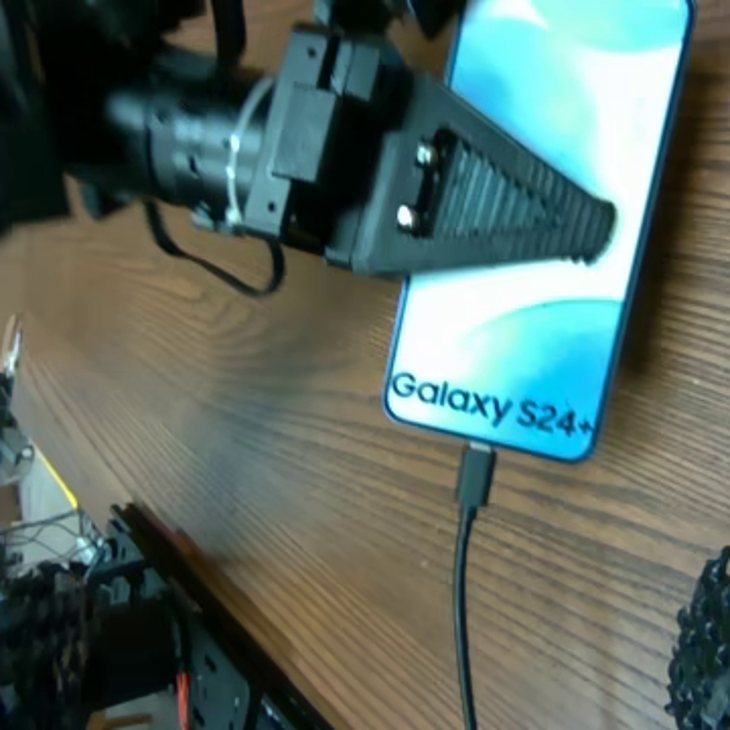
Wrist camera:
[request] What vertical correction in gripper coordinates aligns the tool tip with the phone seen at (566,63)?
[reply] Up 71 millimeters
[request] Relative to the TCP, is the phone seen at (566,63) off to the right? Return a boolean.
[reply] True
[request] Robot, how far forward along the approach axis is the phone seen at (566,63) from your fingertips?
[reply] 169 millimeters
